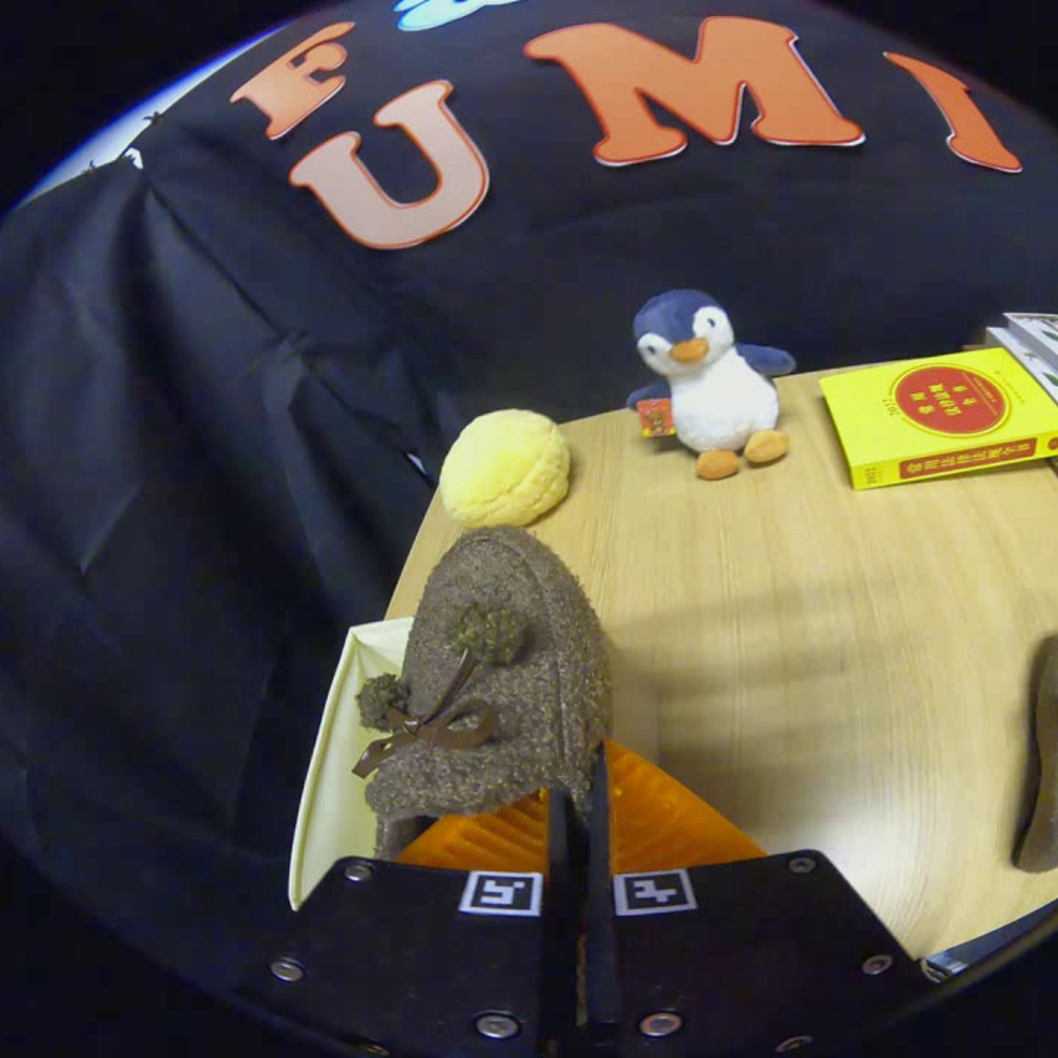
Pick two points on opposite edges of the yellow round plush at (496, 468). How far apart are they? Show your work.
True size ≈ 14.9 cm
Endpoints: (441, 473), (570, 462)
Apparent size = √((570 − 441)² + (473 − 462)²) = 129 px
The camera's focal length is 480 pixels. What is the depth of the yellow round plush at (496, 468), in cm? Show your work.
Depth = focal length × true size / apparent size = 480 × 14.9 / 129 = 55.4 cm
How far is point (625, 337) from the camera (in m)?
0.675
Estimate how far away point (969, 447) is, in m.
0.343
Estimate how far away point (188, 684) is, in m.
0.562
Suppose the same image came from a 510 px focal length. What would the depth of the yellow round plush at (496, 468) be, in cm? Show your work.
Depth = focal length × true size / apparent size = 510 × 14.9 / 129 = 58.9 cm
